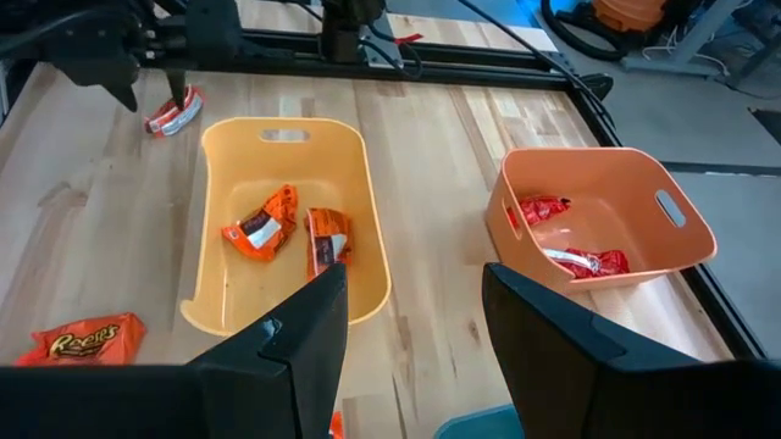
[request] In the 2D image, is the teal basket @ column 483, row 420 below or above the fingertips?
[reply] Below
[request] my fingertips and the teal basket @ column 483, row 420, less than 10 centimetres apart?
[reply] No
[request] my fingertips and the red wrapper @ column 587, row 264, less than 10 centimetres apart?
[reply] No
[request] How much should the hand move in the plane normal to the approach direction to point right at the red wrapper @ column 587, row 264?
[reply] 18.0 centimetres right, 12.1 centimetres down
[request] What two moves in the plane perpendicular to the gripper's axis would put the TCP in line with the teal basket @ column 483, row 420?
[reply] 5.0 centimetres right, 15.3 centimetres down
